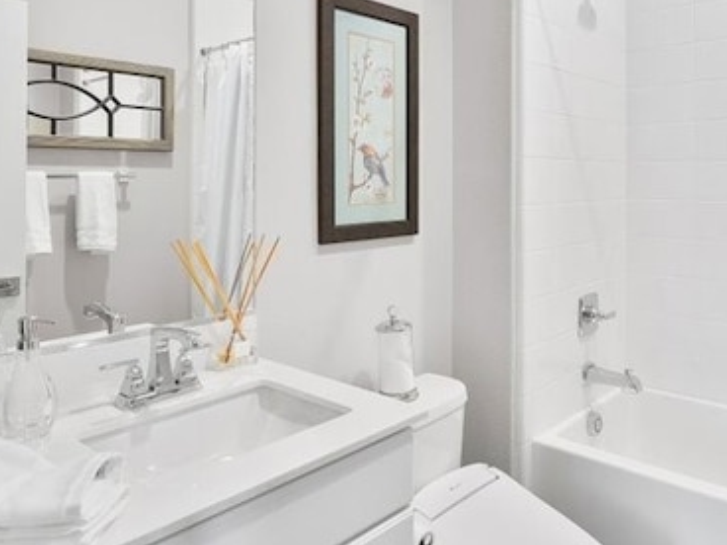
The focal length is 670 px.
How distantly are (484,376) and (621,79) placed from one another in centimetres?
127

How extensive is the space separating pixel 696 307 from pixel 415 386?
3.92 ft

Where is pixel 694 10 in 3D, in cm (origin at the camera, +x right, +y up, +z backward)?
(121, 95, -227)

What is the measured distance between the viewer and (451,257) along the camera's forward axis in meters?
2.15

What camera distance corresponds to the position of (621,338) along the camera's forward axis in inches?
99.2

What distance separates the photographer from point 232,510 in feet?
3.22

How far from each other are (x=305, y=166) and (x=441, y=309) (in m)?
0.68

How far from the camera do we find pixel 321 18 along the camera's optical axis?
1700 millimetres

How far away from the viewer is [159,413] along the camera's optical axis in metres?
1.32

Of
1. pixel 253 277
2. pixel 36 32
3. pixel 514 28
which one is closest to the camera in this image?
pixel 36 32

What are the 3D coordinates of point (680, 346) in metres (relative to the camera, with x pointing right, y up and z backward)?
(1.19, -0.28, -2.41)

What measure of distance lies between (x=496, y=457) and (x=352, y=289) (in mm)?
713

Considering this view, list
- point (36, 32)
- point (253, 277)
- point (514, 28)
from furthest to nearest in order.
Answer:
point (514, 28) > point (253, 277) > point (36, 32)

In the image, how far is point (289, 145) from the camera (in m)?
1.69

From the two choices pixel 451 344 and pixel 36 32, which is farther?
pixel 451 344

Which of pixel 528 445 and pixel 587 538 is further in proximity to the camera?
pixel 528 445

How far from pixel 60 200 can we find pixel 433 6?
49.0 inches

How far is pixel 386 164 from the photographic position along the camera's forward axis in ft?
6.23

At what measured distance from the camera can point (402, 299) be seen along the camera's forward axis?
6.55 ft

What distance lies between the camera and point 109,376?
143 cm

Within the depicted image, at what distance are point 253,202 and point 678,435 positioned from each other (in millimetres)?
1796

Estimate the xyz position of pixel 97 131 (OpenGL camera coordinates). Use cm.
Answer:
(-52, 28, -139)
